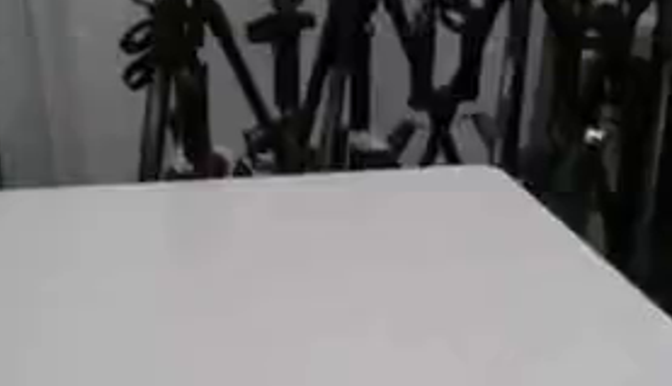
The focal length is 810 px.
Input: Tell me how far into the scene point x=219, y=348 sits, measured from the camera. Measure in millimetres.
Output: About 424 millimetres.
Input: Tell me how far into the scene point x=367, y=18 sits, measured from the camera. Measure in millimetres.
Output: About 1253 millimetres.
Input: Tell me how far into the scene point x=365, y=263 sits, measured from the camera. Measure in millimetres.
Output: About 530 millimetres.
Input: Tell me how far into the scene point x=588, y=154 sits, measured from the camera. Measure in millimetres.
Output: About 1234 millimetres.
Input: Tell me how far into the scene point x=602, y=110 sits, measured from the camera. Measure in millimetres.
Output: About 1343 millimetres.
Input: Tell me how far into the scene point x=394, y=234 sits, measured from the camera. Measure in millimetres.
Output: About 577 millimetres.
